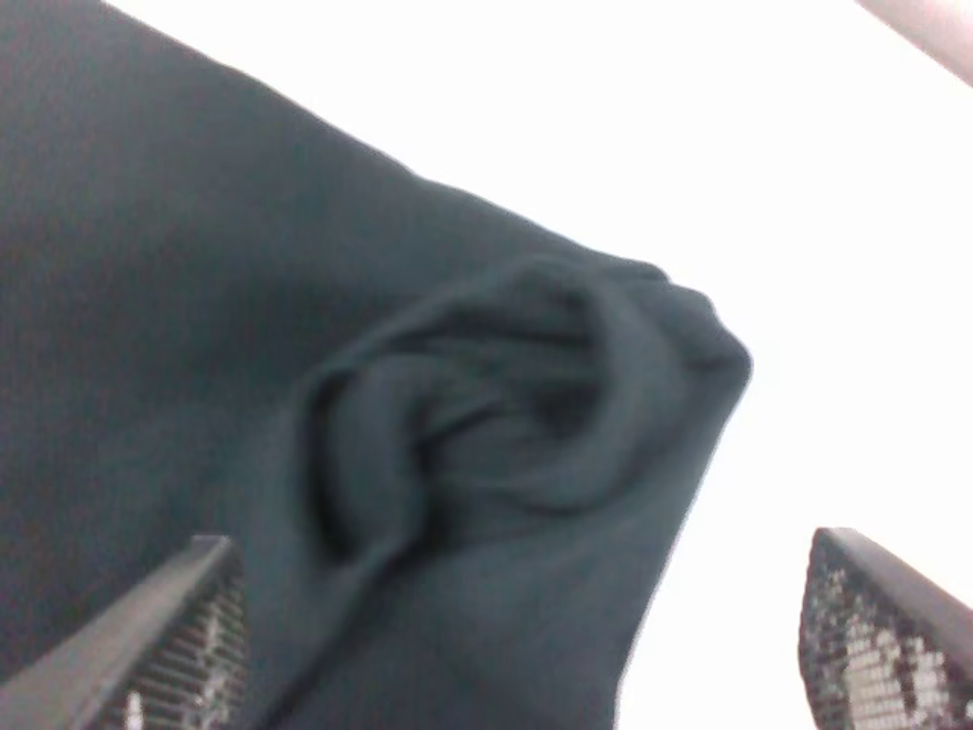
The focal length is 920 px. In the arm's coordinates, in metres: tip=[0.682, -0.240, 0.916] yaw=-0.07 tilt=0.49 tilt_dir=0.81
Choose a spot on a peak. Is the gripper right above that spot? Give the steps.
Peak: pixel (517, 396)
Spot straight below the gripper: (295, 446)
Error right in the image ~ 0.072 m
Error up in the image ~ 0.015 m
Image right, in the arm's axes = (cos(yaw), sin(yaw)) = (cos(-0.07), sin(-0.07)) = (0.998, -0.070)
Image up, in the arm's axes = (-sin(yaw), cos(yaw)) = (0.070, 0.998)
Move = error right * image right + error up * image up = 0.072 * (0.998, -0.070) + 0.015 * (0.070, 0.998) = (0.073, 0.010) m
New position = tip + move = (0.682, -0.240) + (0.073, 0.010) = (0.755, -0.230) m
Distance to move = sqrt(0.073**2 + 0.010**2) = 0.074 m
Lined up (within 0.02 m)? 0.074 >= 0.02, so no
